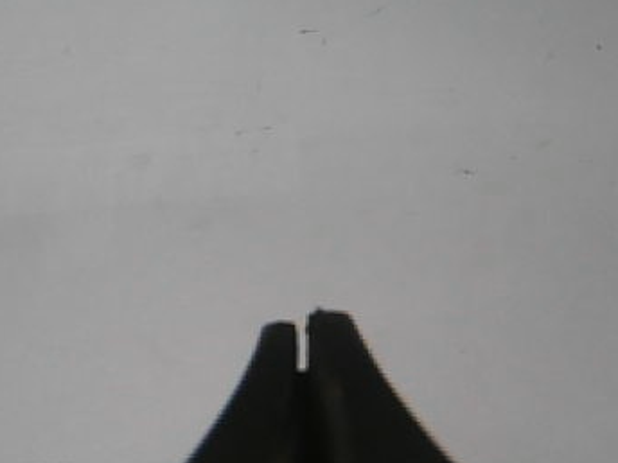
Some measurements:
Question: Estimate the camera's range to pixel (184, 429). Use inches.
Answer: 13.1 in

Question: Guess how far pixel (615, 334) is from the lens. Use inches.
Answer: 13.0 in

Question: In this picture, how far from the camera is pixel (430, 146)? Use inches.
Answer: 14.2 in

Question: Is the separation between pixel (150, 225) and the camera under 7 in? Return a boolean.
Answer: false

Question: i need the depth for pixel (604, 289)
Use inches.
Answer: 13.2 in

Question: please estimate depth for pixel (426, 133)
Use inches.
Answer: 14.3 in

Question: From this vantage point, how far off is pixel (31, 13)? Use inches.
Answer: 15.7 in

